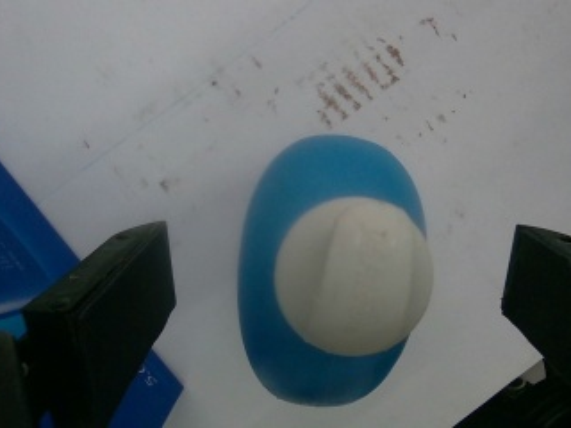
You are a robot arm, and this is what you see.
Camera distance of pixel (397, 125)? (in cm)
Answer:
Around 26.5 centimeters.
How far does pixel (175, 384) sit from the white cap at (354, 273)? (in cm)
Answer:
Somewhere around 23.4 centimeters.
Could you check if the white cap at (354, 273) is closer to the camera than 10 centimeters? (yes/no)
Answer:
Yes.
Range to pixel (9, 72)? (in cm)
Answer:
26.0 centimeters from the camera.
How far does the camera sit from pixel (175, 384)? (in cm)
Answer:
Maybe 26.0 centimeters.
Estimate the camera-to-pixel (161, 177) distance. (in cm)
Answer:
Approximately 26.3 centimeters.
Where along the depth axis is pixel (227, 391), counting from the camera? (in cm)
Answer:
Estimated at 26.8 centimeters.
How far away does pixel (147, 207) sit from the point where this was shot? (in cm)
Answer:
Its depth is about 26.3 centimeters.
